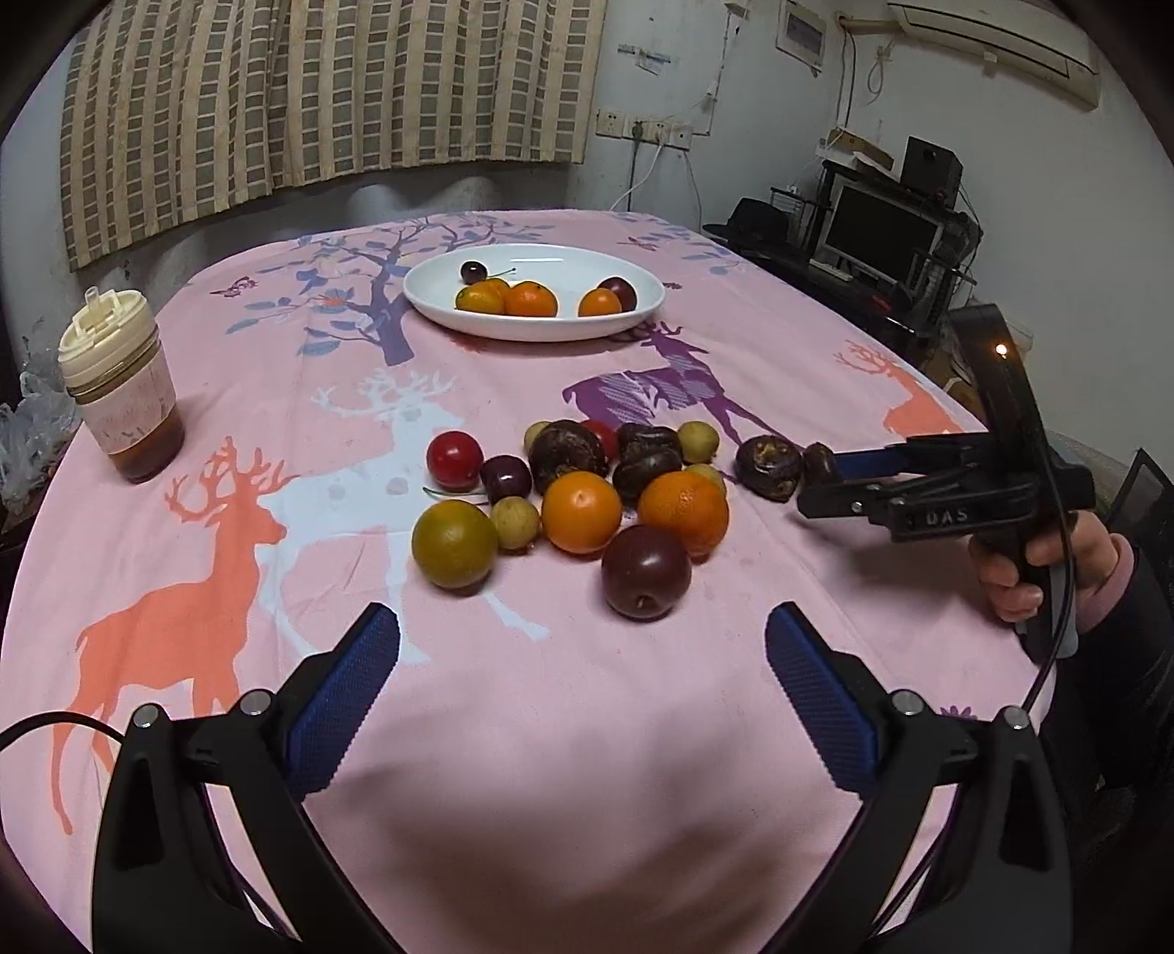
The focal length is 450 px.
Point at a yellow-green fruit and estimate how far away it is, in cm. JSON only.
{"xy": [454, 542], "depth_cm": 17.4}
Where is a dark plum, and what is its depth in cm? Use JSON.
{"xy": [646, 572], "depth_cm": 17.2}
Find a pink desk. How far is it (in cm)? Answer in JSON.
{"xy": [513, 772], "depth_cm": 13.6}
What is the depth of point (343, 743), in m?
0.073
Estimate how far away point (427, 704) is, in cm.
15.0
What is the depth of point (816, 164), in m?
1.222
